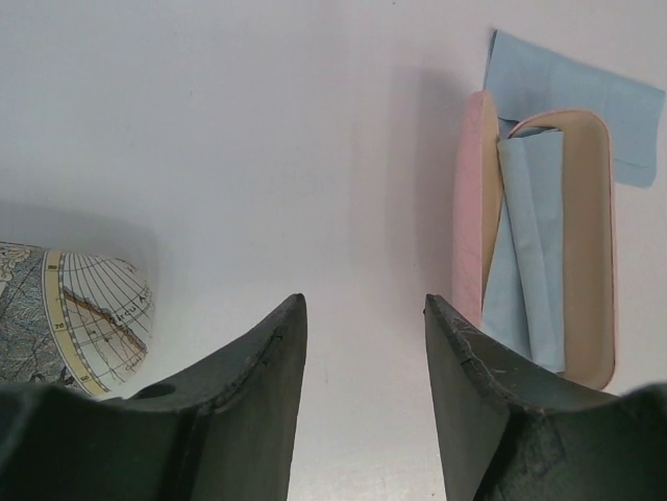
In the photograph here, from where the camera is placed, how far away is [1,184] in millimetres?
221

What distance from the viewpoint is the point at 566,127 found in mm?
246

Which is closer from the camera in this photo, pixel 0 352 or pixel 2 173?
pixel 0 352

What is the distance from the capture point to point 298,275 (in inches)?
9.50

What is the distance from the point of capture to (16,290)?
18.1cm

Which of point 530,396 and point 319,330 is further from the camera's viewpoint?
point 319,330

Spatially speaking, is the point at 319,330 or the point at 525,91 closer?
the point at 319,330

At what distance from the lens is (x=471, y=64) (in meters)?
0.277

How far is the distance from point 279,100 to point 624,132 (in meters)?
0.234

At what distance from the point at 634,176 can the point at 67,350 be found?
341 mm

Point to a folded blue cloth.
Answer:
(529, 251)

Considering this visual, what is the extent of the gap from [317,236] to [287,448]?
14.3cm

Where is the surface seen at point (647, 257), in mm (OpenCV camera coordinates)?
(213, 5, 285)

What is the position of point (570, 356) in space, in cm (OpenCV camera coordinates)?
(13.0, 5.8, 23.5)

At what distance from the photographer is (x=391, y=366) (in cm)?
24.5

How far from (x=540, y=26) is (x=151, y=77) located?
24.5 cm

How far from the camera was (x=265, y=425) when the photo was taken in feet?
0.297

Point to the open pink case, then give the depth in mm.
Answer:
(469, 209), 209 mm

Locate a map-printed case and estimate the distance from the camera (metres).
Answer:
(29,314), 0.182 metres

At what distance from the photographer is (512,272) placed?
0.818 ft
